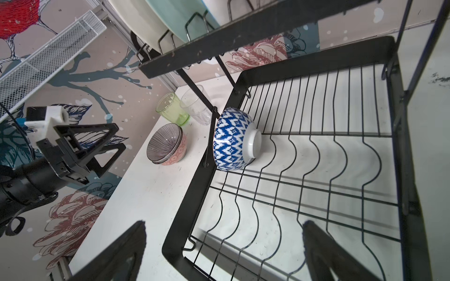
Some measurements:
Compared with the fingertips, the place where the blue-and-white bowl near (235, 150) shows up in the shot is higher.
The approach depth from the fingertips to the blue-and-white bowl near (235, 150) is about 159 millimetres.
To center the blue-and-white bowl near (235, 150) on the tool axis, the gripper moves 20 millimetres right and 45 millimetres down.
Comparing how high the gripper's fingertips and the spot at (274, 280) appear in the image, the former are higher.
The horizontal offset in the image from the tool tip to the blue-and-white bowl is 20 millimetres right.
